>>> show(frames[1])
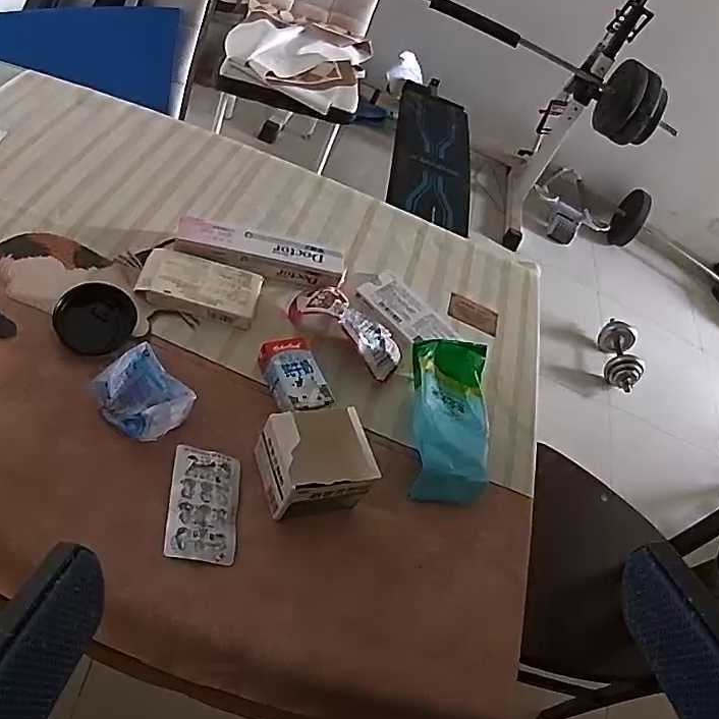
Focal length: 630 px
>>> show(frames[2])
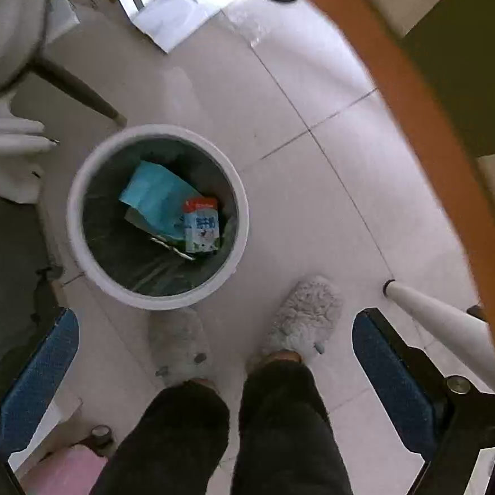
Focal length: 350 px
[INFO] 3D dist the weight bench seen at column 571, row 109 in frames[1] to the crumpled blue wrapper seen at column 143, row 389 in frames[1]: 211.9 cm
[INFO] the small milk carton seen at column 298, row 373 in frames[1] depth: 65.3 cm
